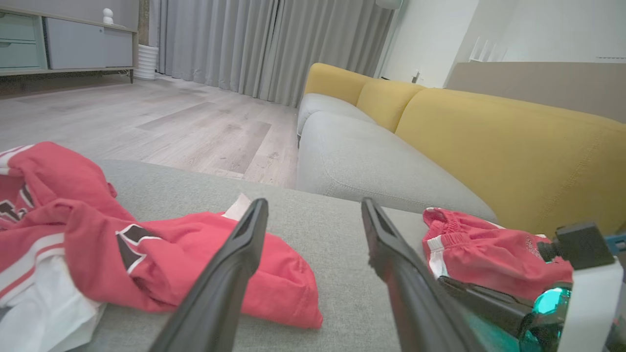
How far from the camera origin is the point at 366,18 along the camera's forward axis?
3102mm

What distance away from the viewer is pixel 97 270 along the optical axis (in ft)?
0.489

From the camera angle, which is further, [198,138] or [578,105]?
[198,138]

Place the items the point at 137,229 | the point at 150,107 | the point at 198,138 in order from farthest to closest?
the point at 150,107 → the point at 198,138 → the point at 137,229

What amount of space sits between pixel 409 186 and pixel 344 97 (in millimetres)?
2237

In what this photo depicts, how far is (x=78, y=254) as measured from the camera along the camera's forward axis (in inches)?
5.63

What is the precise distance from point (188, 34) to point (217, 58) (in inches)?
17.69

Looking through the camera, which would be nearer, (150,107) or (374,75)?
(150,107)

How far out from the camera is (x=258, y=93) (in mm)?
3426

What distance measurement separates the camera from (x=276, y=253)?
0.674ft

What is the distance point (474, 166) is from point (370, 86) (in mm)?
1740

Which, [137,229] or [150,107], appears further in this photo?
[150,107]

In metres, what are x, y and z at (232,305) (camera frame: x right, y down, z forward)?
(-0.024, 0.035, 0.070)

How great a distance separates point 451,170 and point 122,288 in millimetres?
1108

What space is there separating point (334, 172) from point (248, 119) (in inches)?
71.74

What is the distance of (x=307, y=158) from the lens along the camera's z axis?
873 mm

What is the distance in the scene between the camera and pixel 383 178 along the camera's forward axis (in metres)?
0.654

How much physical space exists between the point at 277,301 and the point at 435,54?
2.306 metres

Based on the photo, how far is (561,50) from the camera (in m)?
1.184

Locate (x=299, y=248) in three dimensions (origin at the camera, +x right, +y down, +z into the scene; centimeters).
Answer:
(-1.5, 6.9, 26.7)

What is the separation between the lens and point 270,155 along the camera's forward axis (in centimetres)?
155.9

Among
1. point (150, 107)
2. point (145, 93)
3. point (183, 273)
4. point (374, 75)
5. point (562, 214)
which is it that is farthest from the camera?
point (374, 75)

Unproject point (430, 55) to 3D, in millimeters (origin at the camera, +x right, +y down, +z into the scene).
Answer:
(984, -1103, 1975)
